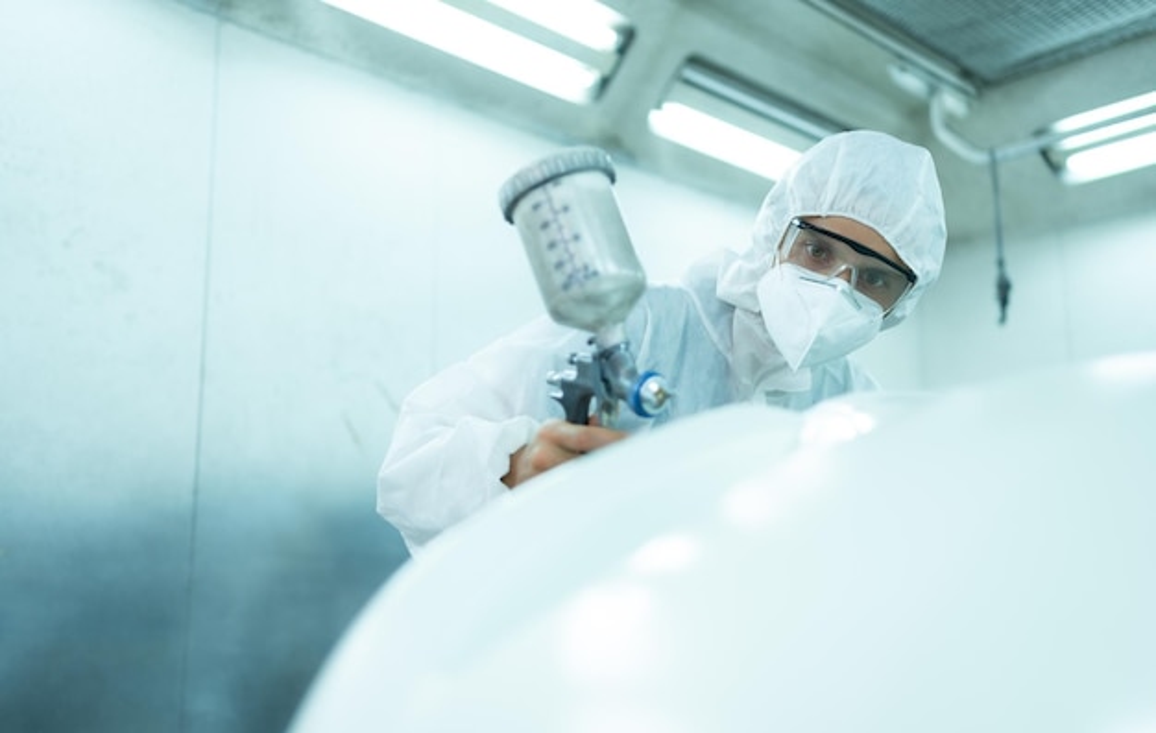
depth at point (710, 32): 224 cm
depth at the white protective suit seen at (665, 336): 157 cm
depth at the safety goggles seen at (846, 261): 155 cm
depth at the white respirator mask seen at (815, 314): 148 cm
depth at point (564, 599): 83 cm
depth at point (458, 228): 213 cm
